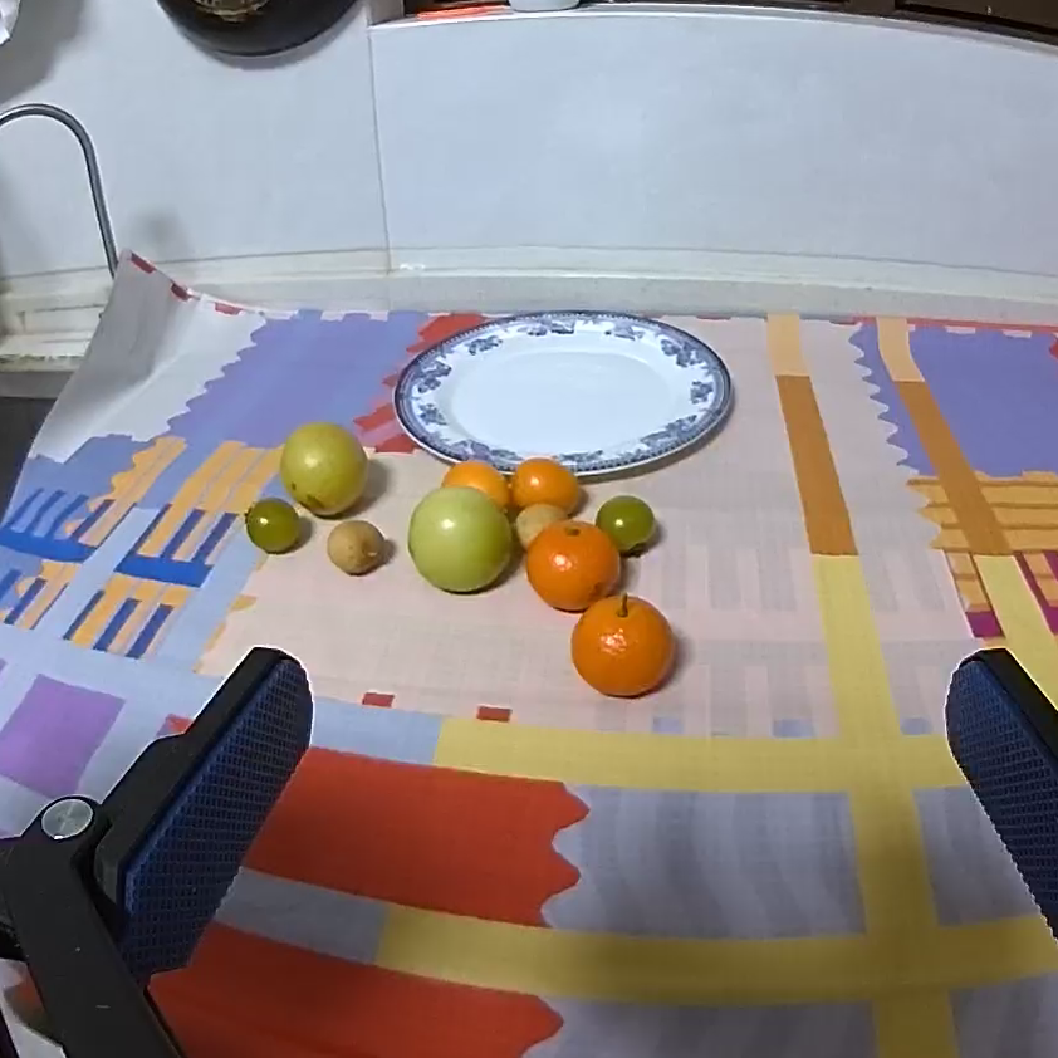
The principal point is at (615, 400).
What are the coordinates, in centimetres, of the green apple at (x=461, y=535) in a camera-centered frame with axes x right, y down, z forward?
(-7.5, 5.1, 33.8)

